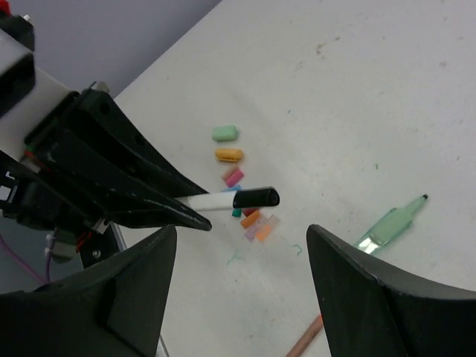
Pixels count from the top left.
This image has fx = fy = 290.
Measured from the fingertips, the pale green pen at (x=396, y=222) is 255 mm away.
